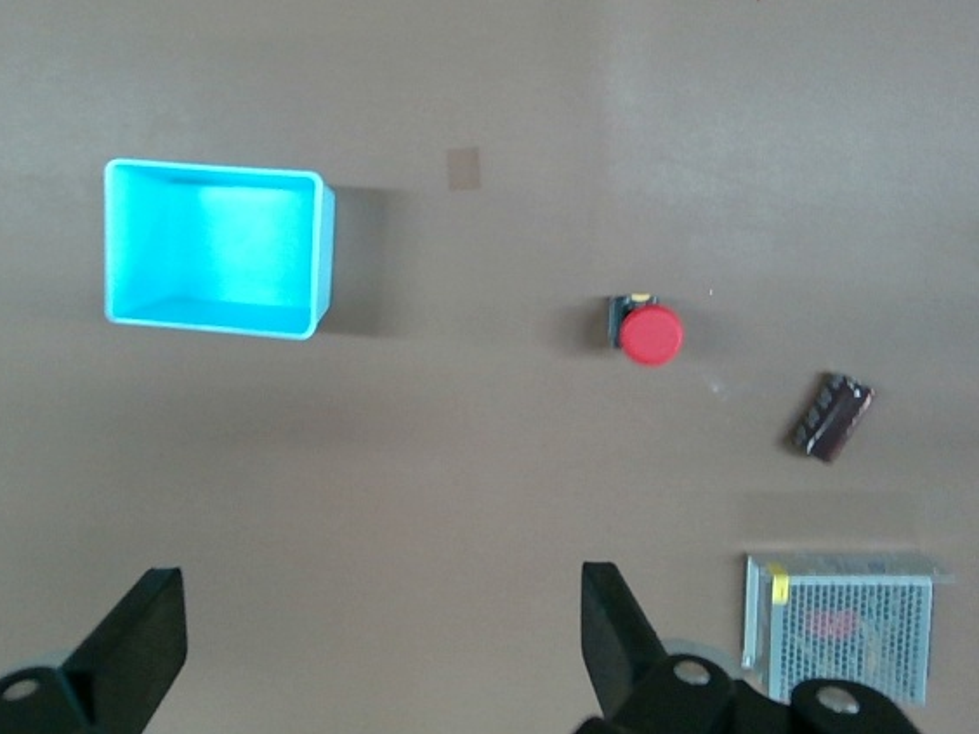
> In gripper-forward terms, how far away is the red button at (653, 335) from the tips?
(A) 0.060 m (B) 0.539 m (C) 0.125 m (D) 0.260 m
D
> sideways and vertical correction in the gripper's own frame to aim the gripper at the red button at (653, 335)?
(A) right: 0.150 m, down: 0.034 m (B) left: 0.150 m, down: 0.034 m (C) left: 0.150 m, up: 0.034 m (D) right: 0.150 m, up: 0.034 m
D
